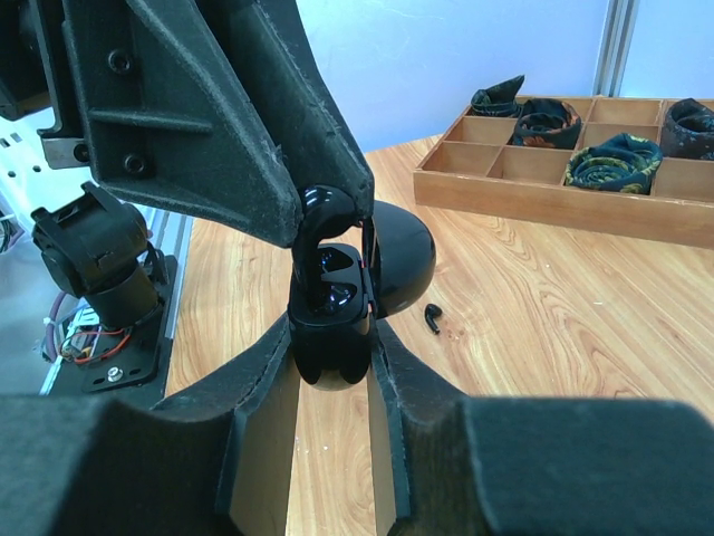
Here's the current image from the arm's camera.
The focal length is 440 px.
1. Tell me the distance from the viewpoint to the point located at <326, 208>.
Roughly 0.102 m.
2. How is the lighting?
Bright and fairly even.
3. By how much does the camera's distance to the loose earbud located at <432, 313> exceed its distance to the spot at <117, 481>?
Roughly 0.379 m.
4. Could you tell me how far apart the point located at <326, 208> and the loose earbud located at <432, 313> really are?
Roughly 0.330 m.
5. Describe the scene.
A dark gripper holds a glossy black object above a wood-grain table, where a small black earbud-like item lies. Behind it is a wooden tray with compartments, some holding rolled patterned fabric. At the left is a black mechanical device with some wires near it.
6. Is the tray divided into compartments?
Yes, the tray is split into several compartments.
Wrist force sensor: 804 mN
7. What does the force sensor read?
804 mN
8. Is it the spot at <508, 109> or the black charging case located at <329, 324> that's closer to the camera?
The black charging case located at <329, 324>.
